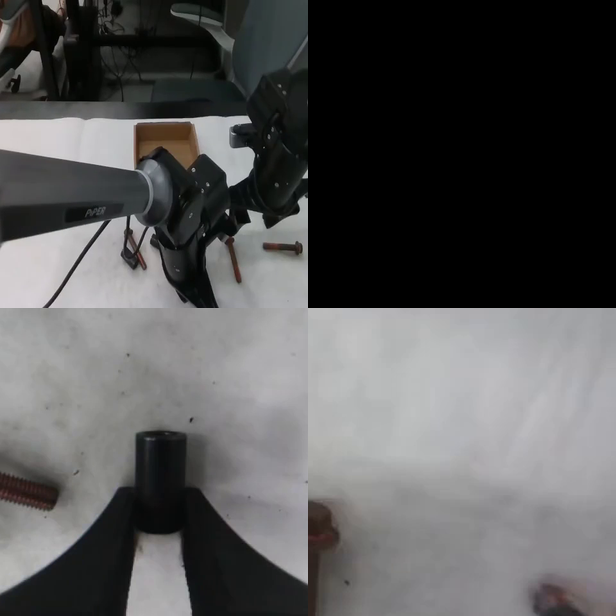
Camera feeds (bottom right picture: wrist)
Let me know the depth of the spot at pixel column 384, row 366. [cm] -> The camera sees the spot at pixel column 384, row 366 at a depth of 16.9 centimetres.
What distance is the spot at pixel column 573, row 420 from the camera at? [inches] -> The camera sees the spot at pixel column 573, row 420 at a depth of 7.0 inches.
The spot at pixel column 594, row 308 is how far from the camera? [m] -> The spot at pixel column 594, row 308 sits 0.173 metres from the camera.
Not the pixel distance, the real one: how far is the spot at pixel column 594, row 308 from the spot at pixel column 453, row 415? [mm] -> Between the spot at pixel column 594, row 308 and the spot at pixel column 453, row 415, the distance is 47 millimetres.
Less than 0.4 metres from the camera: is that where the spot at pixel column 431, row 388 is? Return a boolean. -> True
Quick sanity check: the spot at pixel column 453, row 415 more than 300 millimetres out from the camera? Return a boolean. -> False
